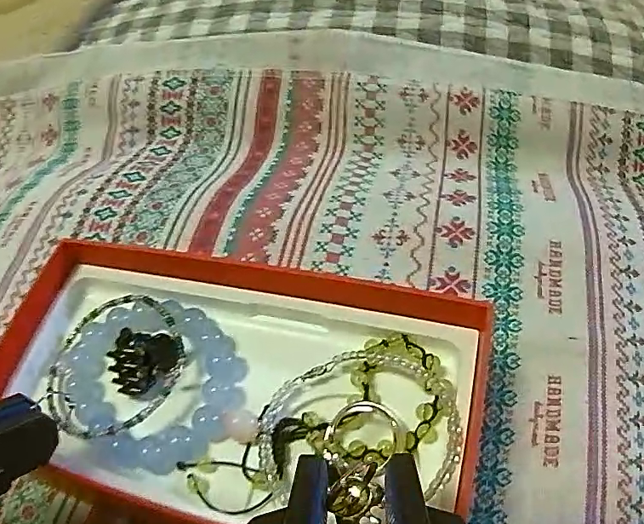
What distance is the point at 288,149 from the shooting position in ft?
1.06

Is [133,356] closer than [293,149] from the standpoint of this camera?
Yes

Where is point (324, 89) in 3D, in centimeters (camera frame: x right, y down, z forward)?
(0.0, -10.9, 31.8)

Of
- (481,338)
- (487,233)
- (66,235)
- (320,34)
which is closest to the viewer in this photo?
(481,338)

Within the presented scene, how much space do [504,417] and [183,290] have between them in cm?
13.6

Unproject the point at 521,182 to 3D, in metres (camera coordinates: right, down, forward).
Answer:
(0.111, -0.047, 0.279)

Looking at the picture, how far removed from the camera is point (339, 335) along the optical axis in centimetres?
18.5

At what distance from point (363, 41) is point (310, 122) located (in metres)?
0.06

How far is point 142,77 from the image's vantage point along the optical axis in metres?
0.34

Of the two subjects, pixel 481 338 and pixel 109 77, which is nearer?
pixel 481 338

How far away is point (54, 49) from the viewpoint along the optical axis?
0.37 metres

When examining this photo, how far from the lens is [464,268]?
9.36 inches

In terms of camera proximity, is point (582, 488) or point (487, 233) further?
point (487, 233)

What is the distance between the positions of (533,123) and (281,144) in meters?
0.15

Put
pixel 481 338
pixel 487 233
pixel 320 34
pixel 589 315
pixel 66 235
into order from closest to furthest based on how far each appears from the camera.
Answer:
pixel 481 338 → pixel 589 315 → pixel 487 233 → pixel 66 235 → pixel 320 34

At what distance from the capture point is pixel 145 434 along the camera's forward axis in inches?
6.41

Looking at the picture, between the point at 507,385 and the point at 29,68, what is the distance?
1.356 ft

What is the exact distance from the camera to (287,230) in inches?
10.28

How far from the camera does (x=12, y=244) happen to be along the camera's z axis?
280 millimetres

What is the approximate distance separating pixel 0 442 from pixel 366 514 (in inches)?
4.13

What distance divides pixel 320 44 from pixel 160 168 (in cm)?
12.8

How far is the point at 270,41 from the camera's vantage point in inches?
13.04

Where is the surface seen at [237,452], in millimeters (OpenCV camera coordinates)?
(-28, 61, 160)
